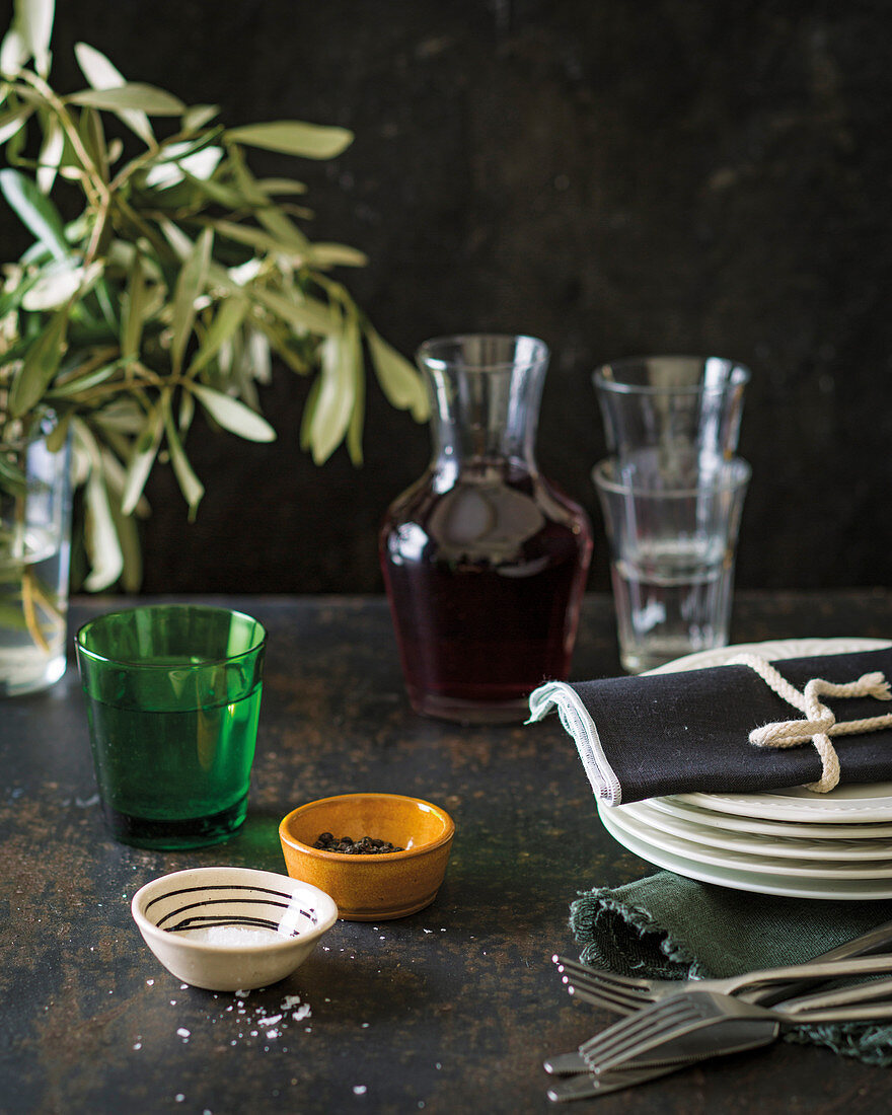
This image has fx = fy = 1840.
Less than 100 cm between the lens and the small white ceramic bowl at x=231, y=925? yes
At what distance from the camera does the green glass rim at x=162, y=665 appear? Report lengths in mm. 774
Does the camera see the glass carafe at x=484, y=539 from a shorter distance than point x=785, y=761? no
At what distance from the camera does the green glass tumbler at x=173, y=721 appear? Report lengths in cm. 78.2
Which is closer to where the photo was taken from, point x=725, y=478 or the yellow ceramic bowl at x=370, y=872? yellow ceramic bowl at x=370, y=872
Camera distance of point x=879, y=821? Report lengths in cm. 71.9
